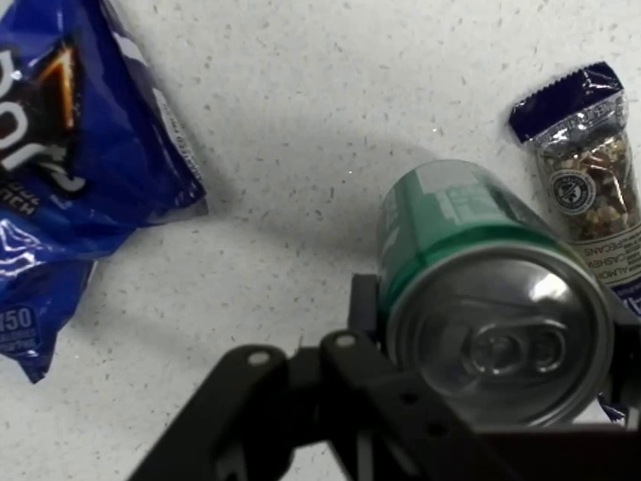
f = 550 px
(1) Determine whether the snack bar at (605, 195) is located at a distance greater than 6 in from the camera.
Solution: Yes.
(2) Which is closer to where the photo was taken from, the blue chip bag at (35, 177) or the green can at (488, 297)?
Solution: The green can.
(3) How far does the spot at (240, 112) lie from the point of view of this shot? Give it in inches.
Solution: 9.9 in.
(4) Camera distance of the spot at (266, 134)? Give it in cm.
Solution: 25.2 cm.
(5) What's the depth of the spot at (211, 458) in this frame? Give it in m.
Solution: 0.090 m.
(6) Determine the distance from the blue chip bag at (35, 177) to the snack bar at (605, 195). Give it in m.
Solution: 0.226 m.
